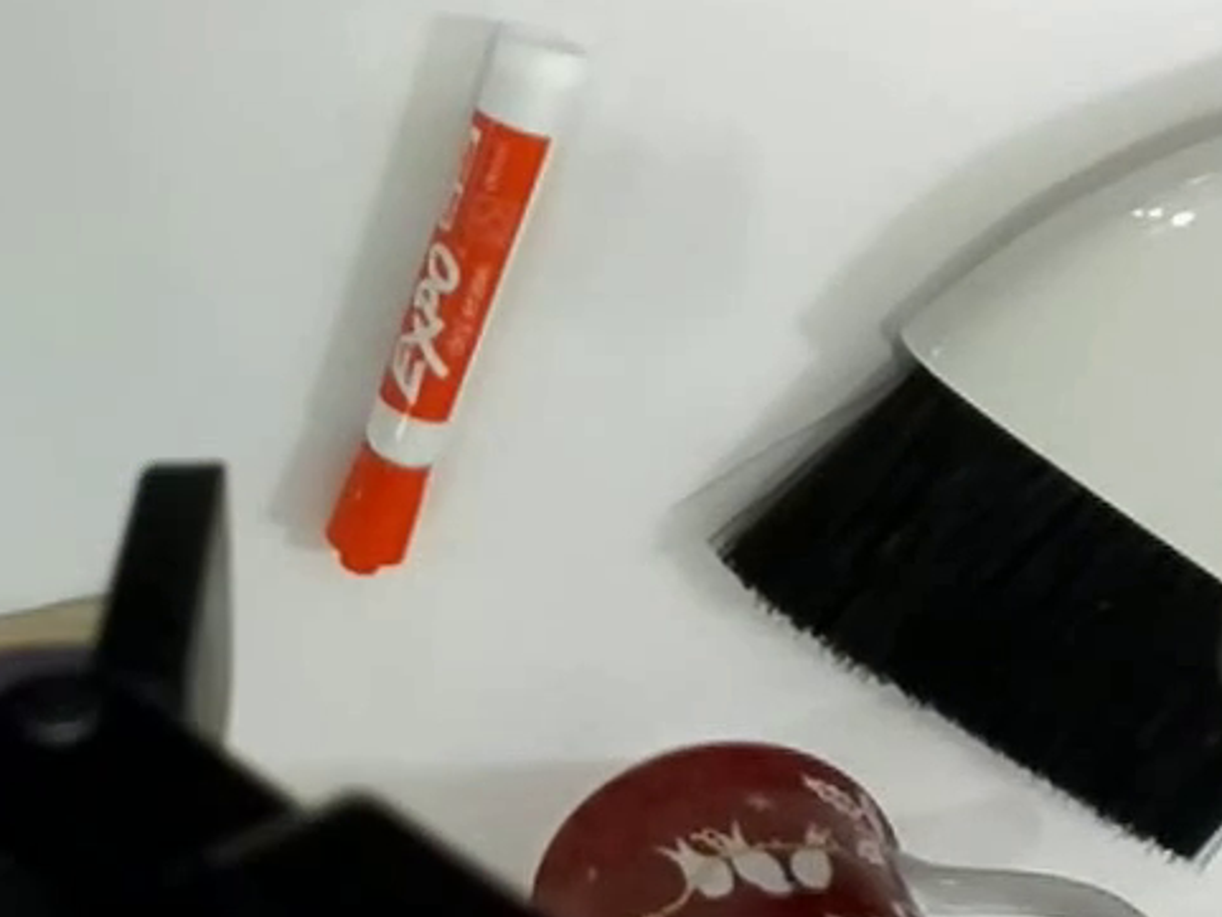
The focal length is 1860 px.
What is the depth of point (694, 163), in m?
0.384
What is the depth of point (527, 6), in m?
0.370
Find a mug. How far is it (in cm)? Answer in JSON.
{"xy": [727, 844], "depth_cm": 40.6}
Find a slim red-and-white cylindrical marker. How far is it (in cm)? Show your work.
Location: (534, 64)
Edge pixels: (362, 572), (544, 36)
Size in pixels = √((544 - 362)² + (572 - 36)²) = 566 px
Real size ≈ 11.8 cm
Distance = focal length × real size / size in pixels = 1860 × 11.8 / 566 = 38.8 cm
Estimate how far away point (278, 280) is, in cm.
38.7
